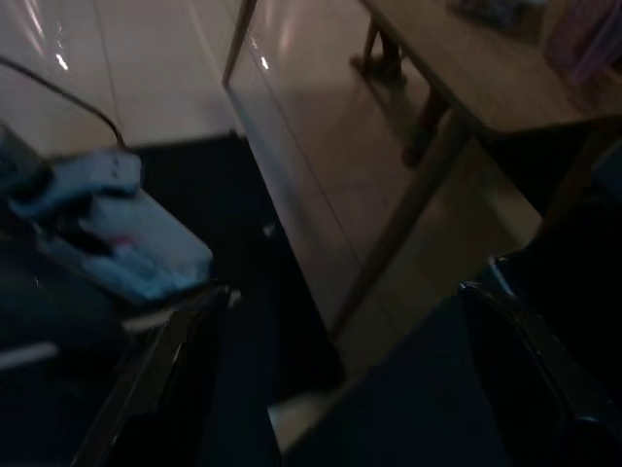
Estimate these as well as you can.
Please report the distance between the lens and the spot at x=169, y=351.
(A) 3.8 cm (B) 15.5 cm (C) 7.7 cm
C
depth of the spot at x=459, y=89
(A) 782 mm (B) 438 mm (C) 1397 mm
B
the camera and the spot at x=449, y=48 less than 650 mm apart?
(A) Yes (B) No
A
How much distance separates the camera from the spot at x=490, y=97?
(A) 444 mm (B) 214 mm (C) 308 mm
A
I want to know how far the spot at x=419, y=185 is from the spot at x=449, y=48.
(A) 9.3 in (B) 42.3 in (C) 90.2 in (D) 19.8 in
A
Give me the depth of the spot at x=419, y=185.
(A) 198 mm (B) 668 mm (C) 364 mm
B
